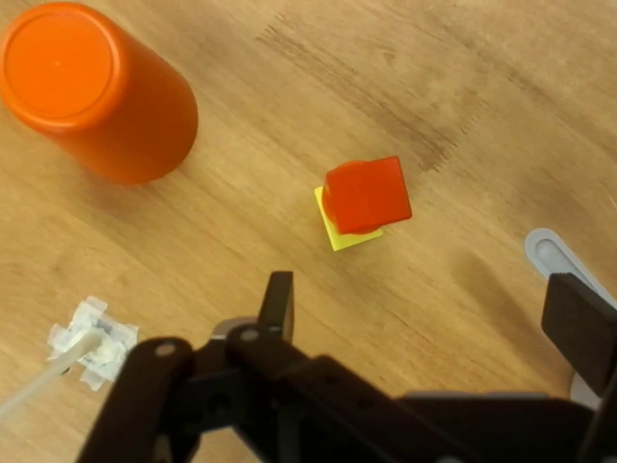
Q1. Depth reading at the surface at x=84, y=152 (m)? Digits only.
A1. 0.230

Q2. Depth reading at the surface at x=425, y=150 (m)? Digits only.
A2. 0.284

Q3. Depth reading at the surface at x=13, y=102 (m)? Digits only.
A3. 0.201

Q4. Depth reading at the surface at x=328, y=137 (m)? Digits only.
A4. 0.284

